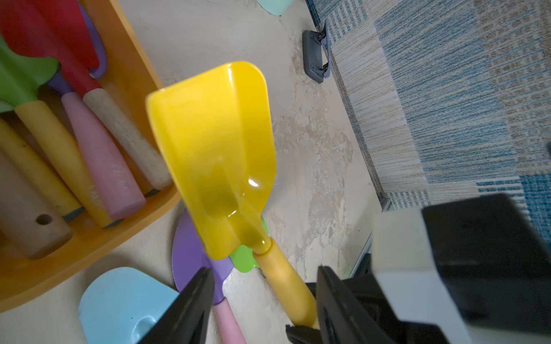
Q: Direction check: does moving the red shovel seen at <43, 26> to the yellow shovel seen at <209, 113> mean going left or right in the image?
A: Right.
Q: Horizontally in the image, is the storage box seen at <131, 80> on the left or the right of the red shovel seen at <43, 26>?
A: Right.
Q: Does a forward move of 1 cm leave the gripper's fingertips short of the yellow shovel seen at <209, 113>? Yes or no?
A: Yes.
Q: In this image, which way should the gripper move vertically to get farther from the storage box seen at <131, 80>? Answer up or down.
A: Down.
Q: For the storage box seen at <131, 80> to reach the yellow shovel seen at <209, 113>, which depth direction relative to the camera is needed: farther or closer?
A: Closer.
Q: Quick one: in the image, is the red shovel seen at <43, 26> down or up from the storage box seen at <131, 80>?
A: Up.
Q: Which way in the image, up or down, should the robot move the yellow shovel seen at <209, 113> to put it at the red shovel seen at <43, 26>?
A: Up.
